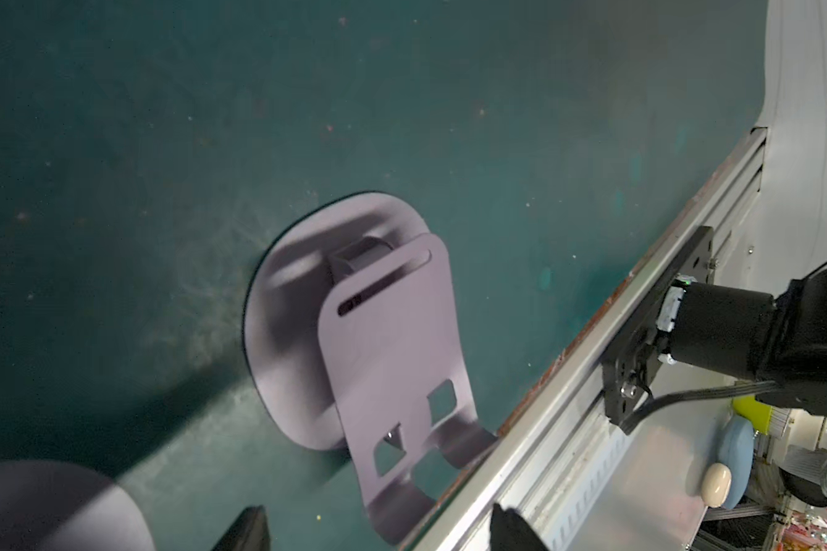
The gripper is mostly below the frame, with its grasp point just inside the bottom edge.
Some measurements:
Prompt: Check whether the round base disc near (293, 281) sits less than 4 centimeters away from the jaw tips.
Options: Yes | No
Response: No

